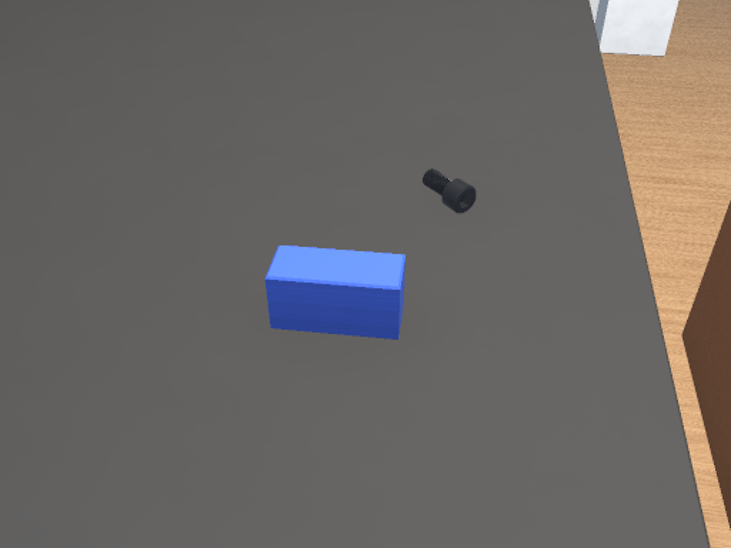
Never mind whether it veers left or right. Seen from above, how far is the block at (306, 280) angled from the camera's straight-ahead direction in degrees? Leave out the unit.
82

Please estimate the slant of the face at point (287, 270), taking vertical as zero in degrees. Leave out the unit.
89

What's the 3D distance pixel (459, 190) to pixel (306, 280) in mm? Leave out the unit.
179

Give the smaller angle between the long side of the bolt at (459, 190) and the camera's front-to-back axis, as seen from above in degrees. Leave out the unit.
35

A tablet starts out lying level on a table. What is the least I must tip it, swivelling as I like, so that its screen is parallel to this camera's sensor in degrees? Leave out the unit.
52

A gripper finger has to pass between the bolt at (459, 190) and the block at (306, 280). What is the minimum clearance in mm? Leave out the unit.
118

